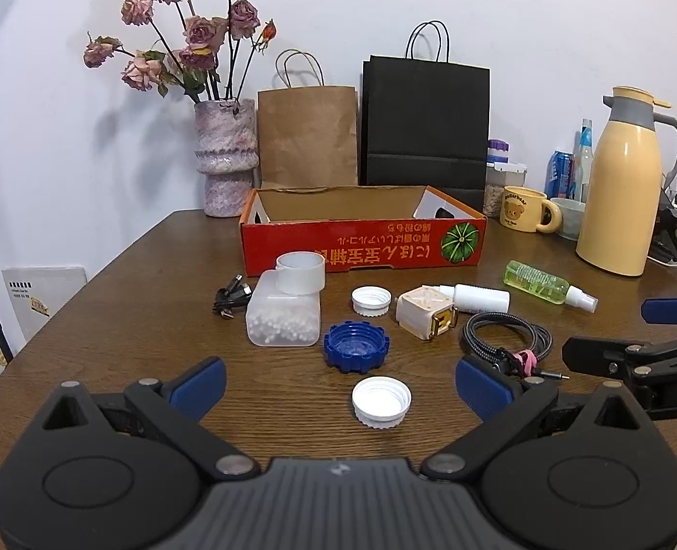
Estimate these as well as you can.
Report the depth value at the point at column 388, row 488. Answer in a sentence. From the lens, the point at column 388, row 488 is about 5.3 centimetres away.
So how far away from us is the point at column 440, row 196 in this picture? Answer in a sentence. By my estimate, the point at column 440, row 196 is 61.3 centimetres from the camera.
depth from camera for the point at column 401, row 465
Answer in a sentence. Measured from the camera, the point at column 401, row 465 is 5.9 centimetres away.
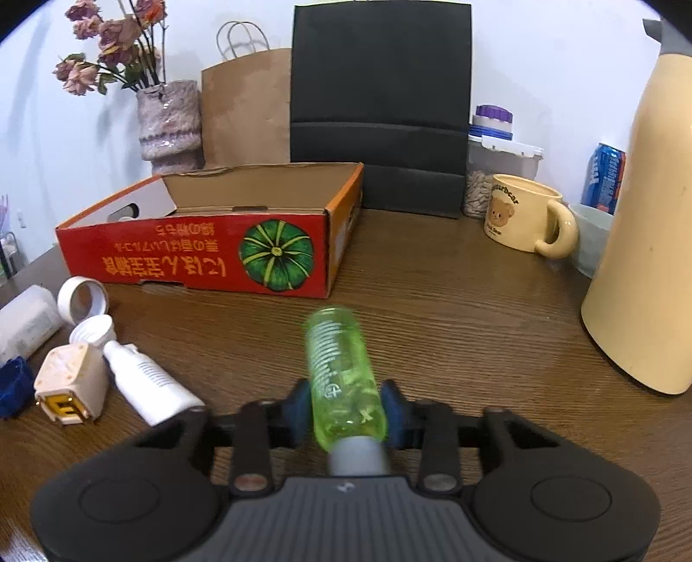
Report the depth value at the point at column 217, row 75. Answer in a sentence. From the lens, the point at column 217, row 75 is about 43.3 centimetres away.
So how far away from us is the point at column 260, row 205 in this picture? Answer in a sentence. By my estimate, the point at column 260, row 205 is 44.2 centimetres from the camera.
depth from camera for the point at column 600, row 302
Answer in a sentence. Measured from the camera, the point at column 600, row 302 is 20.2 centimetres away.
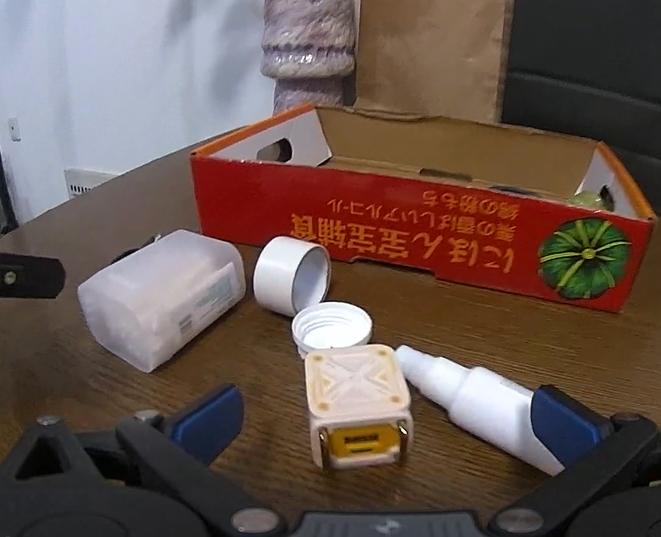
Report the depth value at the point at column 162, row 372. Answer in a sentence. From the lens, the point at column 162, row 372 is about 22.5 centimetres away.
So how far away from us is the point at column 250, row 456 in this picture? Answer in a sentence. By my estimate, the point at column 250, row 456 is 18.0 centimetres from the camera.
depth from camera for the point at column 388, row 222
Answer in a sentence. Measured from the camera, the point at column 388, row 222 is 29.0 centimetres away.
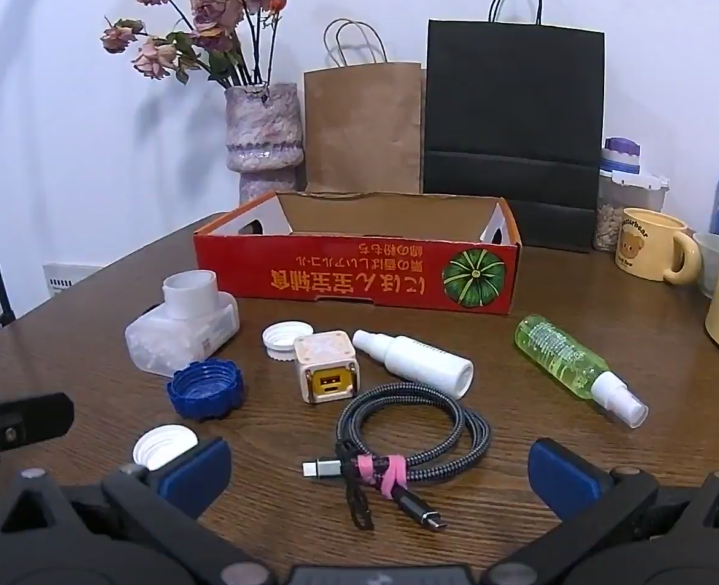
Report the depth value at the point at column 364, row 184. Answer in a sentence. From the lens, the point at column 364, row 184 is about 72.5 centimetres away.
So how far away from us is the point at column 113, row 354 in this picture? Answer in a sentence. By my estimate, the point at column 113, row 354 is 37.5 centimetres from the camera.
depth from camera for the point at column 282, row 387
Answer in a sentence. Measured from the camera, the point at column 282, row 387 is 32.5 centimetres away.
